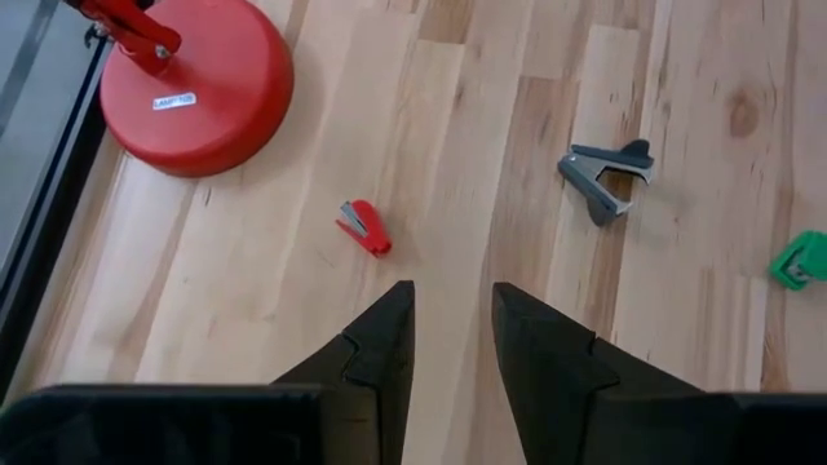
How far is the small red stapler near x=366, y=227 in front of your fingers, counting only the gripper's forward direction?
171 mm.

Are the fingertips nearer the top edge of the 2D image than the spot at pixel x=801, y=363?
Yes.

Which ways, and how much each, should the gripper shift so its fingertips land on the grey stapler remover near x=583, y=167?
99 mm right, 5 mm up, 177 mm forward.

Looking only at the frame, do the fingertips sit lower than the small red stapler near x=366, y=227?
Yes.

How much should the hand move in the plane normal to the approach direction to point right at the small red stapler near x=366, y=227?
44 mm left, 35 mm down.

